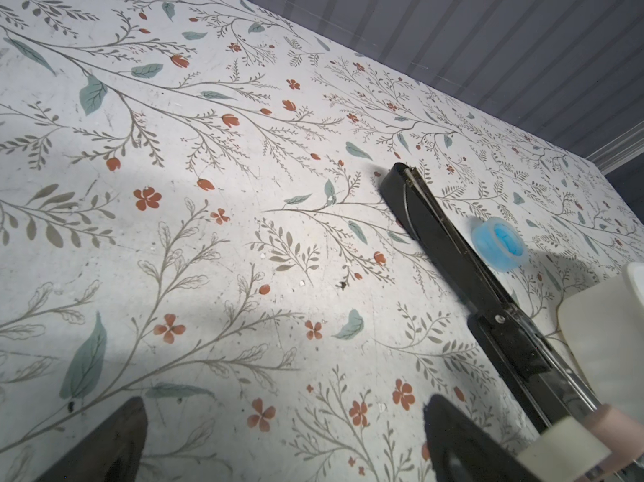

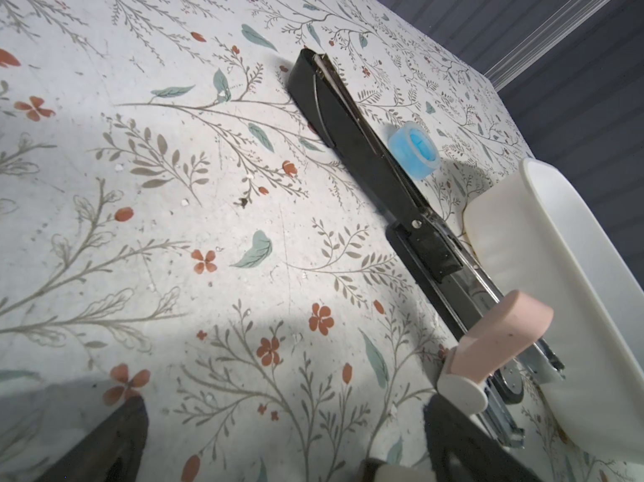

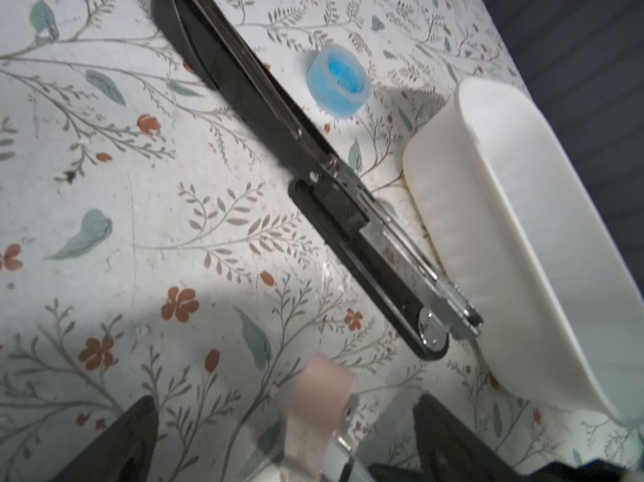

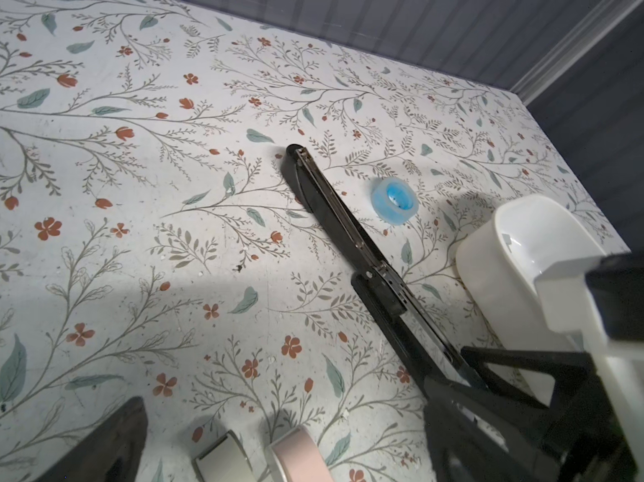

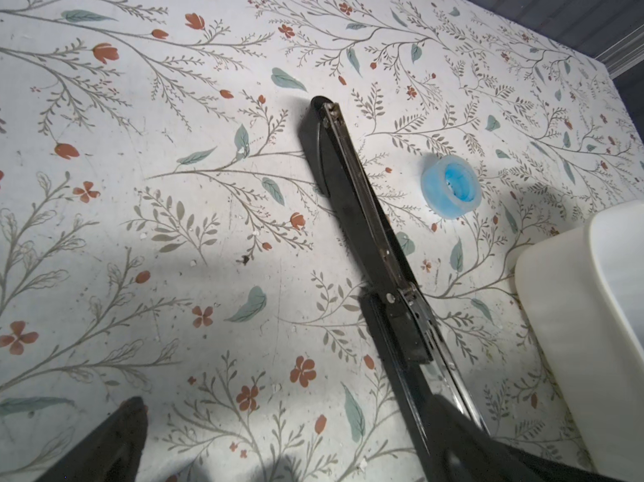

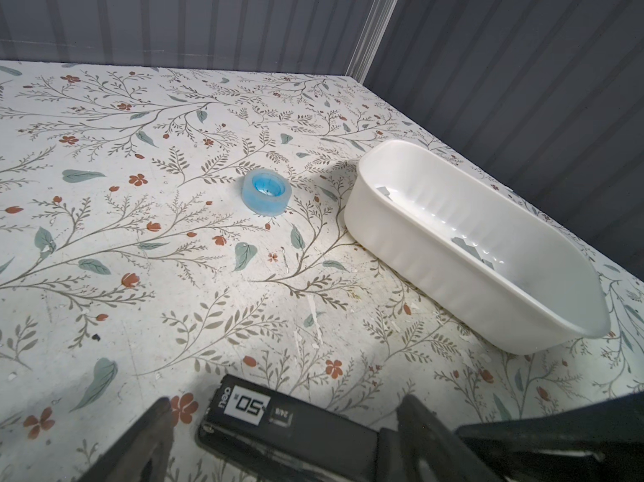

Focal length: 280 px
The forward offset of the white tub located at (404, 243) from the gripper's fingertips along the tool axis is 175 mm.
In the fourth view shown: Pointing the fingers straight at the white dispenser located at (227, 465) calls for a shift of 31 mm left and 81 mm down.
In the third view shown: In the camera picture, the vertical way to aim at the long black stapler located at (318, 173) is up.
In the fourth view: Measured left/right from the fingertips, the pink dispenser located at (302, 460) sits 12 mm right.
